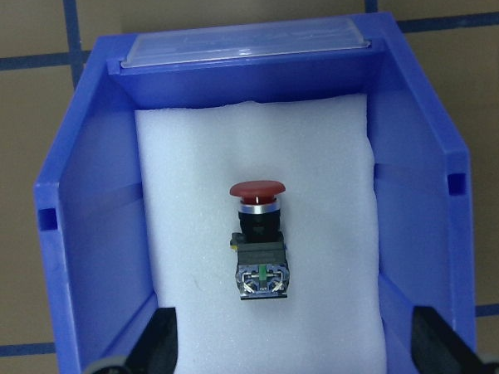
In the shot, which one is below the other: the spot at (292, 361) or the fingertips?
the spot at (292, 361)

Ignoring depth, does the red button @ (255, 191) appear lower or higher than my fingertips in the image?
higher

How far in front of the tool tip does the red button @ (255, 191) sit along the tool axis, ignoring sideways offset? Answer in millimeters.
96 millimeters

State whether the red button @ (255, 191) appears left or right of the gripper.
left

